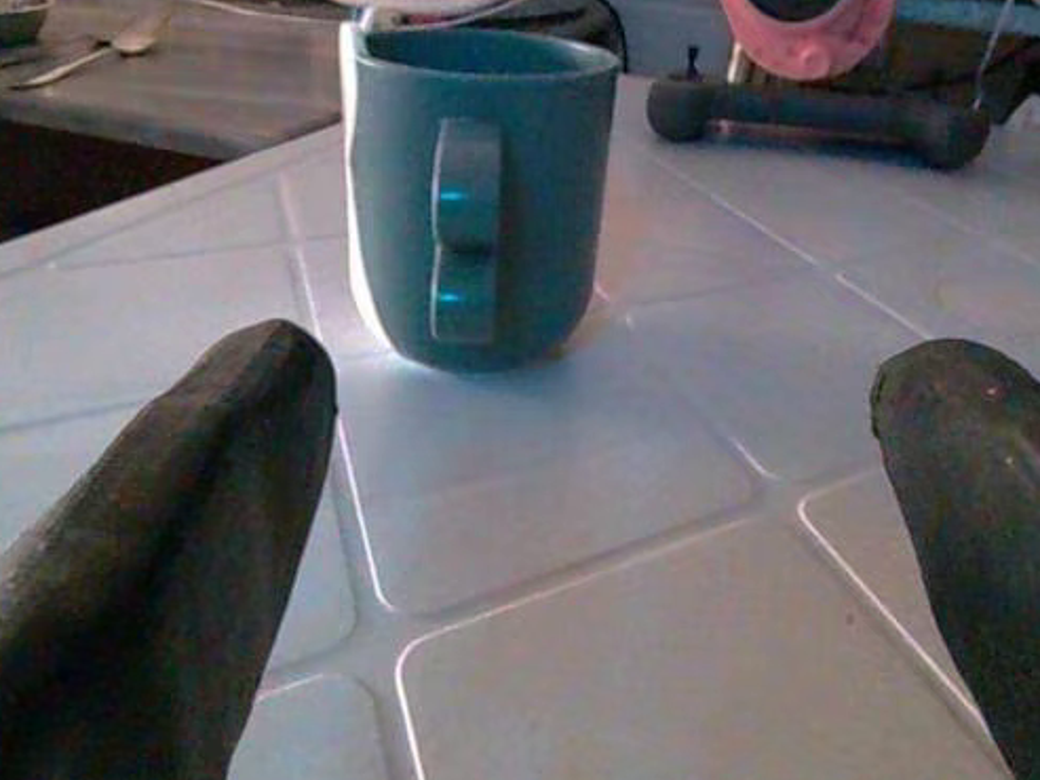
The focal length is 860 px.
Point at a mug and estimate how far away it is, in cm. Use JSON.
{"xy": [479, 129], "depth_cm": 20.4}
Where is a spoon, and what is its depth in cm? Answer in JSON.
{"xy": [142, 34], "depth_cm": 75.3}
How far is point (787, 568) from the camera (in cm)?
18.0
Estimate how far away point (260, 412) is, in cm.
7.9
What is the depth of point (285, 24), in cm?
83.6
